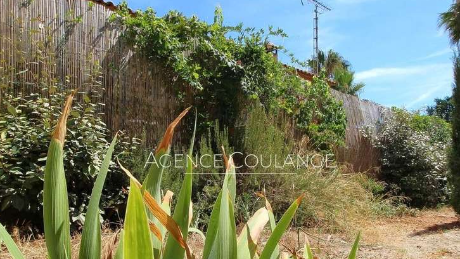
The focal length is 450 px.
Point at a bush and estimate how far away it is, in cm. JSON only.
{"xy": [232, 72], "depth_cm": 492.1}
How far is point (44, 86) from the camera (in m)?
3.780
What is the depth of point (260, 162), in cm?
460.8
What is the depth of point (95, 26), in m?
4.301
